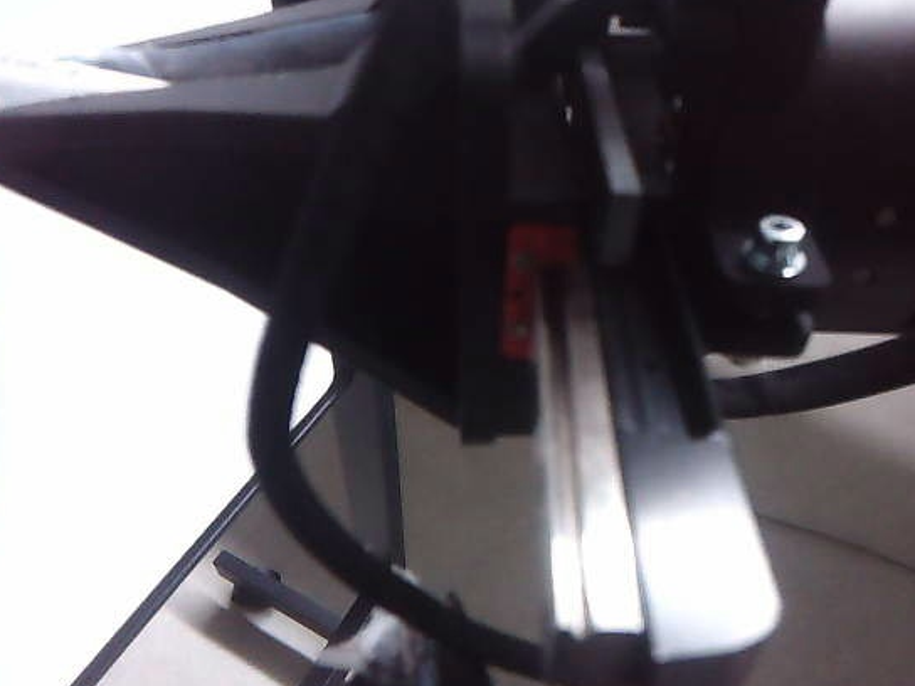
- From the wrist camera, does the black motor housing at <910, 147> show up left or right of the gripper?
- Right, judging by the image.
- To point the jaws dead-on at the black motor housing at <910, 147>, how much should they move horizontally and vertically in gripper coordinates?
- Move the gripper 5.8 cm right and 5.2 cm up.
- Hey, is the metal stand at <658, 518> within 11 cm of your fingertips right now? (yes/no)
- yes
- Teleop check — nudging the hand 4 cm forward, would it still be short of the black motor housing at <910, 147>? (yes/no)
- no
